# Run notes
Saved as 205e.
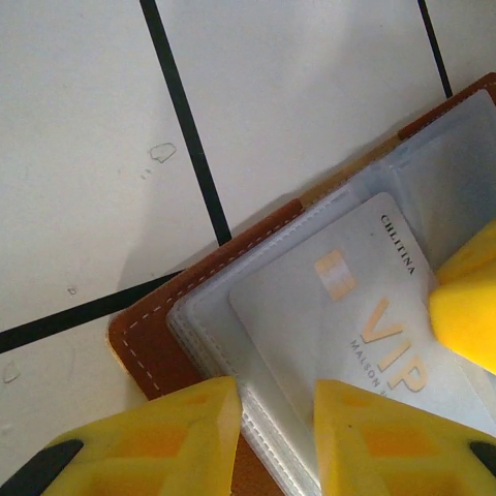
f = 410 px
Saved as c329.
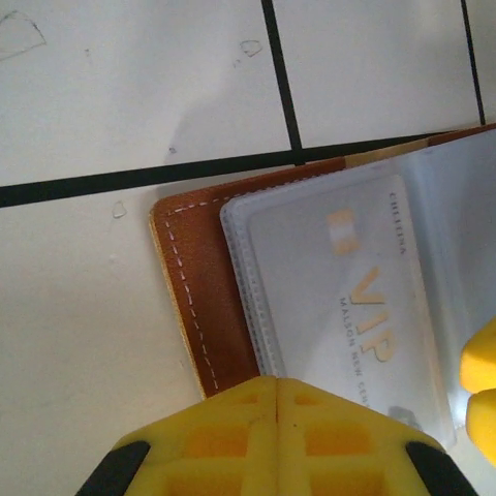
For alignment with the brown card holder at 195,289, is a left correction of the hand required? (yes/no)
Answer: yes
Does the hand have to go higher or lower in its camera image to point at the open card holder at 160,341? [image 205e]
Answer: Direction: up.
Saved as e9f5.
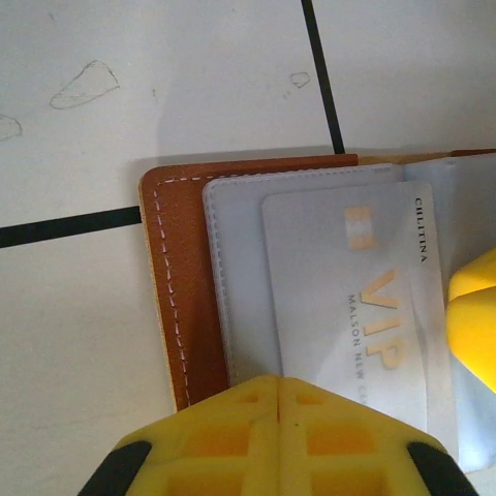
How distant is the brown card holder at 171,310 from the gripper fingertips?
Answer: approx 31 millimeters
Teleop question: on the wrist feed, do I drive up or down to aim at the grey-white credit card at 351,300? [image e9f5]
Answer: The answer is up.
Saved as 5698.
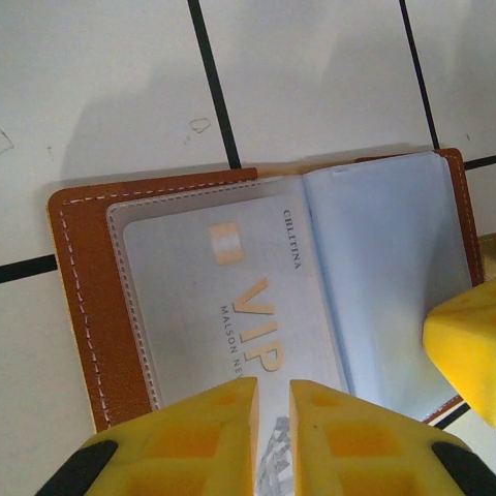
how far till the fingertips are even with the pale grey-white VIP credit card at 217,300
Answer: 26 millimeters in the pointing direction.
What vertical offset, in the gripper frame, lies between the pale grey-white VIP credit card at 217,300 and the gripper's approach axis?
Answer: I'd say 10 millimeters up.
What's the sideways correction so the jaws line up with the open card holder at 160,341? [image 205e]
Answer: My estimate is 25 millimeters to the left.
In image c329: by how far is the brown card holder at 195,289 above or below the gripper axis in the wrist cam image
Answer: The brown card holder at 195,289 is 24 millimeters up.
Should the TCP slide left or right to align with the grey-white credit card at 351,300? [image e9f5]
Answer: Right, that's it.
